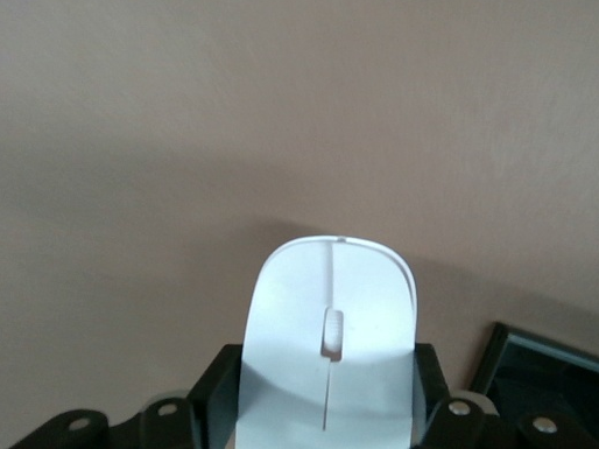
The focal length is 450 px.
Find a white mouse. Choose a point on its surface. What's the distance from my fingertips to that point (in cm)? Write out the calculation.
Where the fingertips would meet: at (327, 383), depth ≈ 16.4 cm
White mouse: at (329, 289), depth ≈ 14.7 cm
Ahead = object depth - fingertip depth = 14.7 - 16.4 = -1.7 cm
Right of the fingertips ≈ 0.2 cm
Down from the fingertips ≈ -3.7 cm
Straight-line distance = √(ahead² + right² + down²) = √((-1.7)² + 0.2² + (-3.7)²) = 4.1 cm
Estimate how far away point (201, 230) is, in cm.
20.3
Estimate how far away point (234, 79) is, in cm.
19.6
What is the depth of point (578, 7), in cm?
19.5
